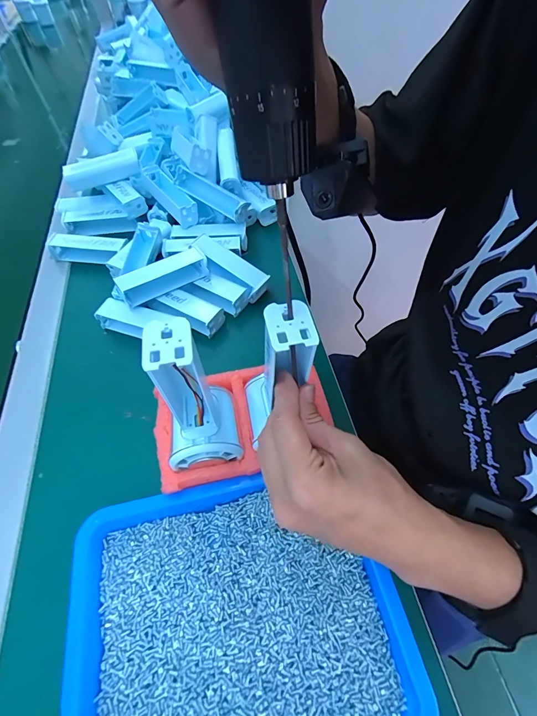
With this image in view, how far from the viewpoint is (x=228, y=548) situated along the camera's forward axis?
0.873 feet

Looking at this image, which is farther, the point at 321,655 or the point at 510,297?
the point at 510,297

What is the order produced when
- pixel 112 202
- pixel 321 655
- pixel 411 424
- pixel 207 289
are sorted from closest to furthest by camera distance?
pixel 321 655, pixel 411 424, pixel 207 289, pixel 112 202

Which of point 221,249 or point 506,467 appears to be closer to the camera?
point 506,467

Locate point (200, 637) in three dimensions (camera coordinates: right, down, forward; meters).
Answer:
(-0.046, 0.192, 0.235)

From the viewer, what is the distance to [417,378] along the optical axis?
0.36 metres

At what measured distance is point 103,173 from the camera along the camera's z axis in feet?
1.57

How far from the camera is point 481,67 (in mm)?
211

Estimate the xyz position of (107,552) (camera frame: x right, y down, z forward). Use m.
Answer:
(-0.123, 0.148, 0.261)

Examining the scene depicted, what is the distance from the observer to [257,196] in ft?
1.67

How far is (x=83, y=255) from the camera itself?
0.46 m

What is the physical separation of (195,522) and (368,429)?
8.28 inches

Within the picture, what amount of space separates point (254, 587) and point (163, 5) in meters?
0.31

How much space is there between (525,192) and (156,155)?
519mm

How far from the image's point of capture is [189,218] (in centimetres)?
45.6

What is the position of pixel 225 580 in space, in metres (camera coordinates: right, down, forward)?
(-0.032, 0.164, 0.253)

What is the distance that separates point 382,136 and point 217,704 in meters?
0.42

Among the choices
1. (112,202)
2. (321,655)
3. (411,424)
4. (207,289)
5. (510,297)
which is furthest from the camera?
(112,202)

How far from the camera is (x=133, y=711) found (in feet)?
0.71

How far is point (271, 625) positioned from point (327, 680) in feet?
0.15

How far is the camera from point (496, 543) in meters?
0.20

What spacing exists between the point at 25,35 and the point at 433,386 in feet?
7.01

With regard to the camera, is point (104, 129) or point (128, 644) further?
point (104, 129)
